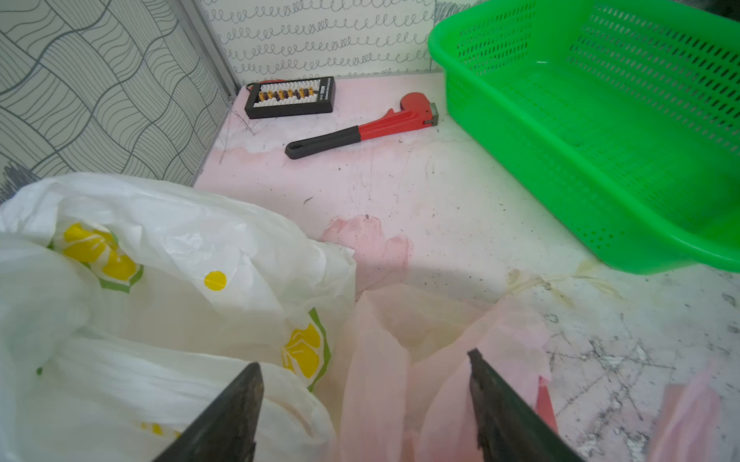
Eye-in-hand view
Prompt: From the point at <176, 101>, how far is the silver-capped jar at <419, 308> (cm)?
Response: There isn't a silver-capped jar in this view.

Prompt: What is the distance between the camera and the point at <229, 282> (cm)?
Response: 15.6 centimetres or so.

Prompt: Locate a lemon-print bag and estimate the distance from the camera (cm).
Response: <176, 260>, 14.8 centimetres

